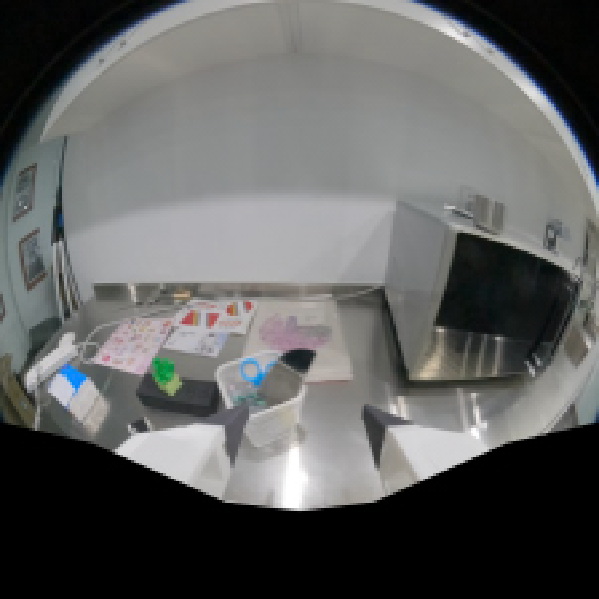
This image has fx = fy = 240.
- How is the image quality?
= It is evenly lit but low in resolution, with strong fisheye distortion and black borders.
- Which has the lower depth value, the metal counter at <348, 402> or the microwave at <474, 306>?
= metal counter
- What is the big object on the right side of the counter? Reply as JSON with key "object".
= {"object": "microwave"}
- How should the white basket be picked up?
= Grip it by the rim and keep it upright so the things inside don't spill out.
